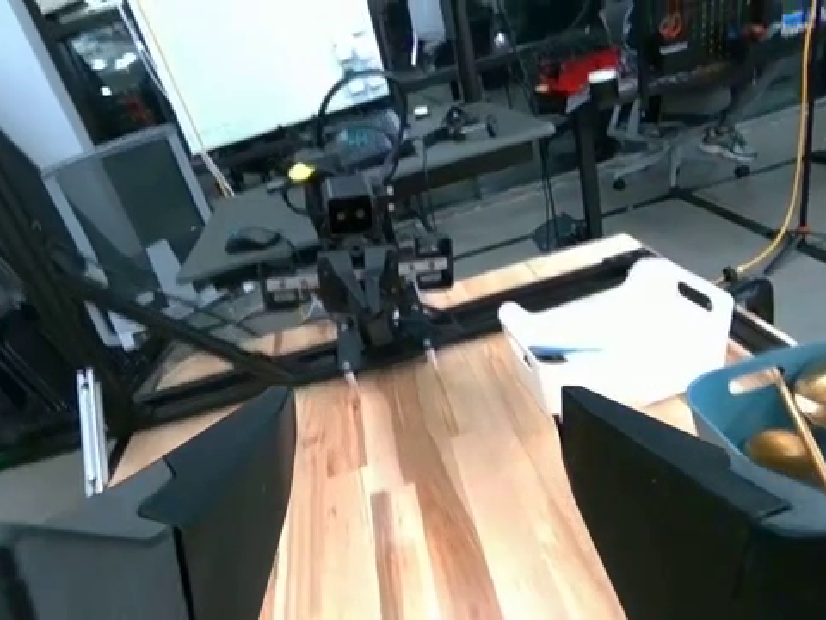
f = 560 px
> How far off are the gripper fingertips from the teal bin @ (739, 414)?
0.441 meters away.
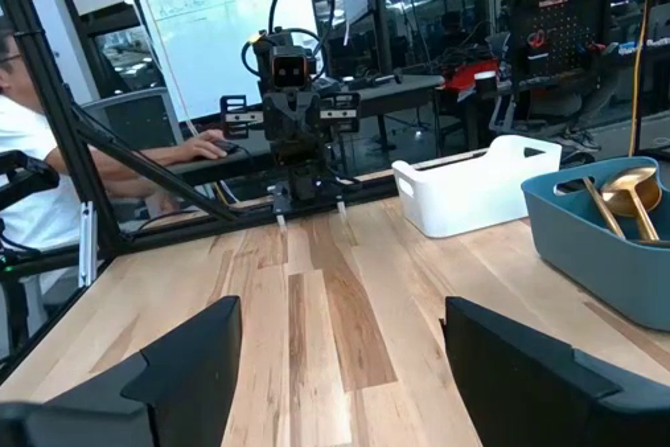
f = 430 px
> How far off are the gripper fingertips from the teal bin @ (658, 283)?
0.305 meters away.
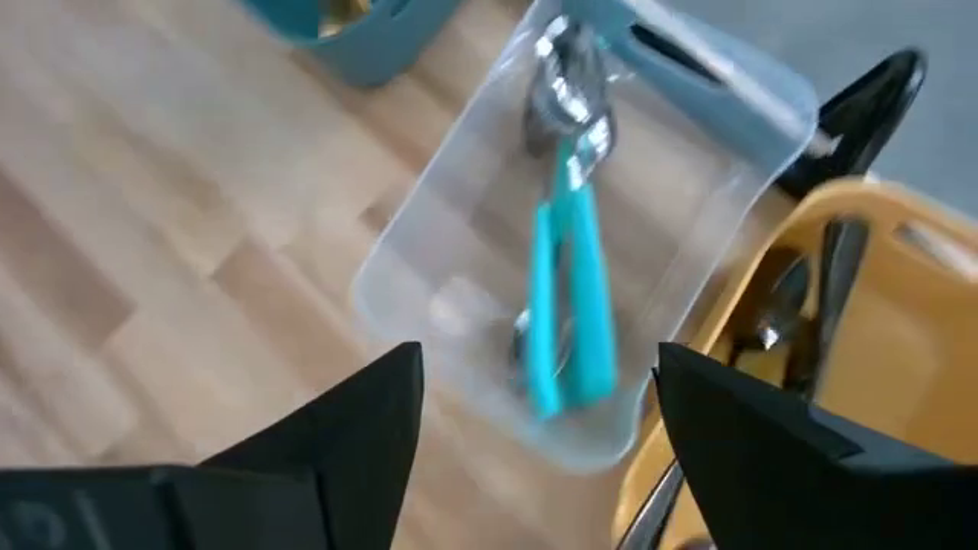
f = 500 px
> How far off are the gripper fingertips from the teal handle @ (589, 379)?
0.155 meters away.
